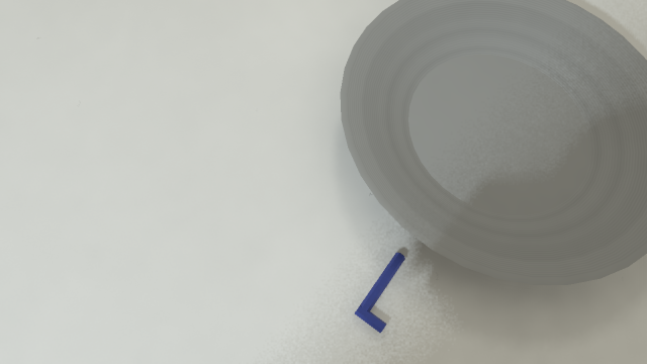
Operator: Work out how far pixel [171, 199] is from the camera's viewpoint.
Robot: About 22cm.
Operator: In this picture, how far from the camera is the hex key @ [376, 293]?
Robot: That's 20cm.
Operator: how far is it the plate @ [503, 135] to the hex key @ [376, 293]
Robot: Best guess: 10cm.
Operator: Give the depth of the plate @ [503, 135] relative to the camera.
Robot: I'd estimate 24cm.
Operator: Distance from pixel [58, 159] to pixel [238, 164]?
Robot: The distance is about 8cm.
Operator: From pixel [386, 166], how far is pixel [123, 291]?
Robot: Around 12cm, point to point.
Operator: Distance of pixel [172, 148] from camera < 10cm?
Robot: No
